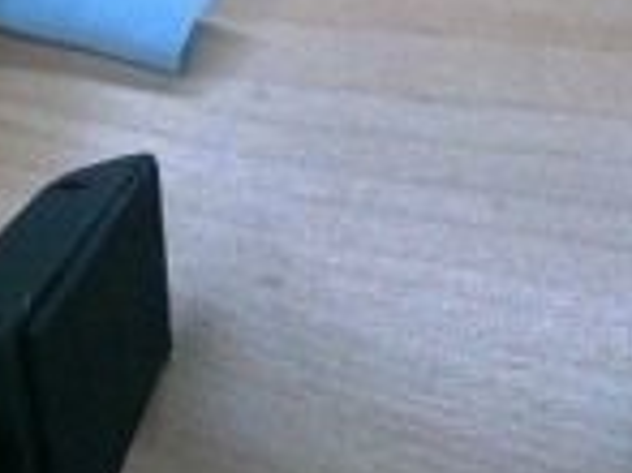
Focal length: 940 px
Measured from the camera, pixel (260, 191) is 11.4 centimetres away.
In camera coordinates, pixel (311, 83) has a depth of 12.0 centimetres.
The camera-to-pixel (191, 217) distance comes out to 11.3 centimetres.
